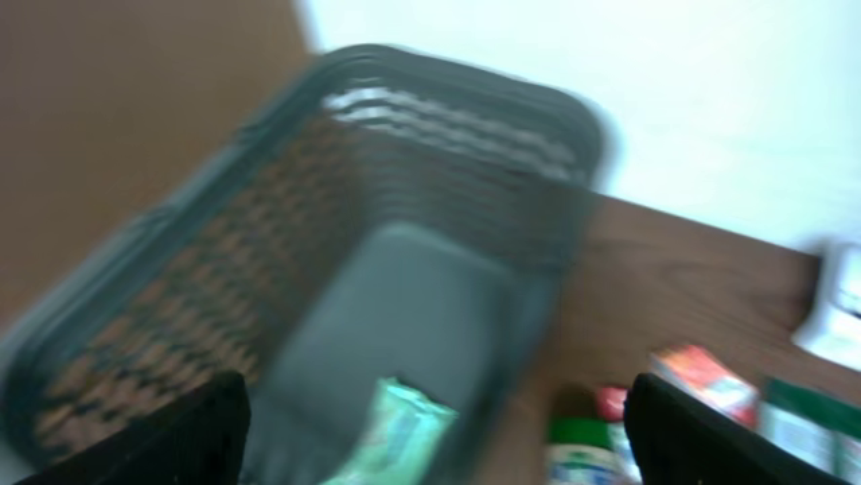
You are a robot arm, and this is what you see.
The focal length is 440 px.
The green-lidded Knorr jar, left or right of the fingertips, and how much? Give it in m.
Right: 0.139 m.
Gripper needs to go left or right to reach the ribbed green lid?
Right.
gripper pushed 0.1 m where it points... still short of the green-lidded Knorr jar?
Yes.
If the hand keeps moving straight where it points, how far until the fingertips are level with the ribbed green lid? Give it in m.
~0.235 m.
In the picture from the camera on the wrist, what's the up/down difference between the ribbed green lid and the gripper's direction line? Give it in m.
Down: 0.286 m.
